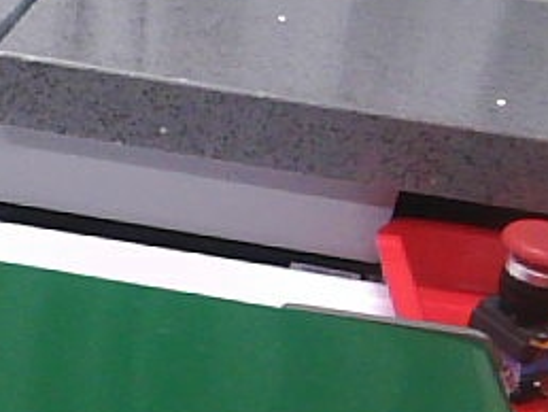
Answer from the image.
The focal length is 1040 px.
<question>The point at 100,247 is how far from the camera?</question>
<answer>about 55.7 centimeters</answer>
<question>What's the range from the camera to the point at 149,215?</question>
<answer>about 57.2 centimeters</answer>
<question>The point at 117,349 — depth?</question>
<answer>about 33.8 centimeters</answer>
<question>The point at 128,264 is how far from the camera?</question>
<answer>about 54.5 centimeters</answer>
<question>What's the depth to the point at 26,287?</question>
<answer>about 36.1 centimeters</answer>
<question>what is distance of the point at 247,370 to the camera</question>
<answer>about 34.2 centimeters</answer>
